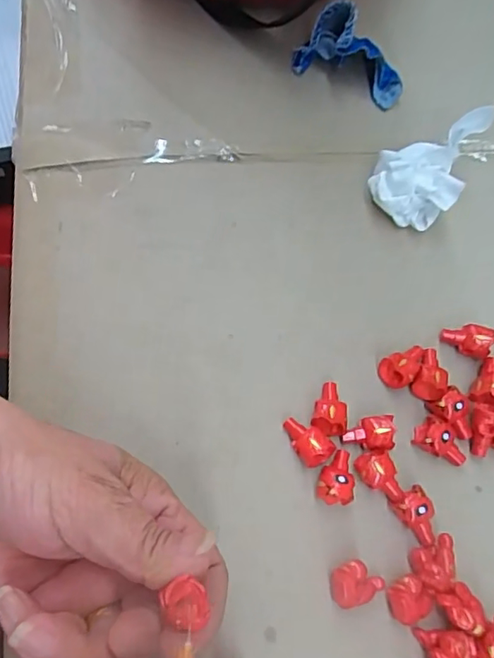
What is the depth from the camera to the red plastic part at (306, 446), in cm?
25.4
